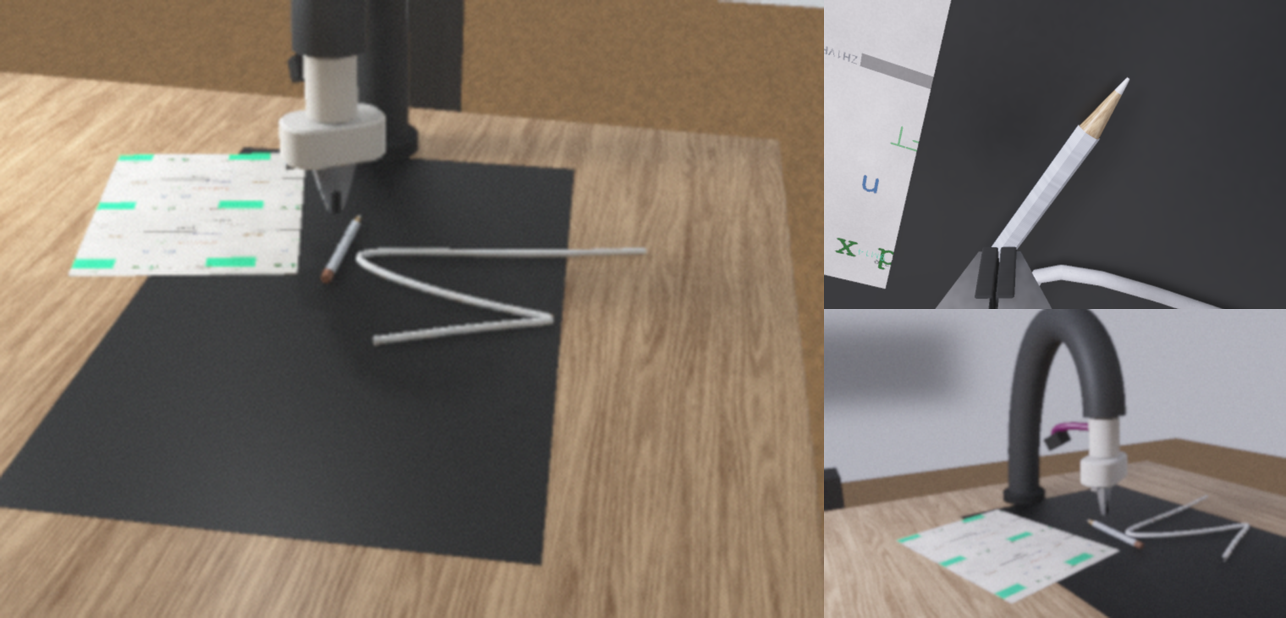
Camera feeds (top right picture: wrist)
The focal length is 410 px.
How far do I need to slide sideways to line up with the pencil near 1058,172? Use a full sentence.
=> The sideways correction needed to align the end effector with the pencil near 1058,172 is 20 millimetres to the right.
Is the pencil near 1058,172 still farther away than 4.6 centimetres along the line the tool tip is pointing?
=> Nope
